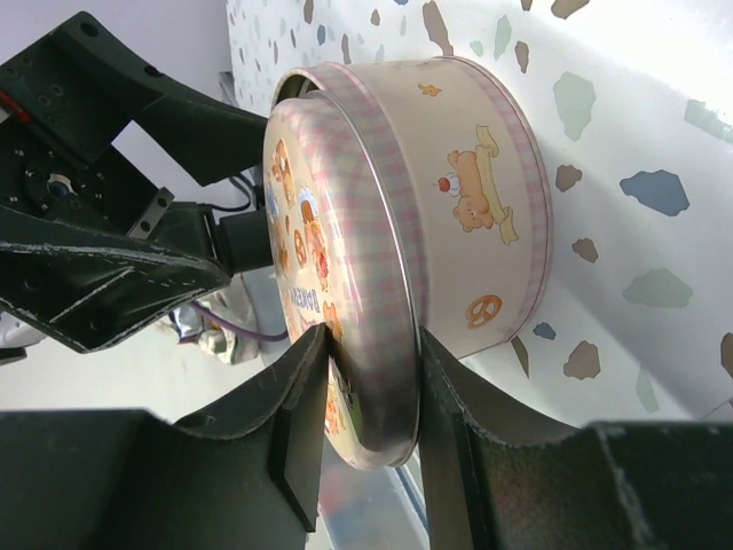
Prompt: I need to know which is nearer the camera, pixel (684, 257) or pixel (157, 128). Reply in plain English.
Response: pixel (684, 257)

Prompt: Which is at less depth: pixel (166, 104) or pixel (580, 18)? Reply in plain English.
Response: Pixel (580, 18), by the look of it.

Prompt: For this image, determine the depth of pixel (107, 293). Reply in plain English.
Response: Its depth is about 186 millimetres.

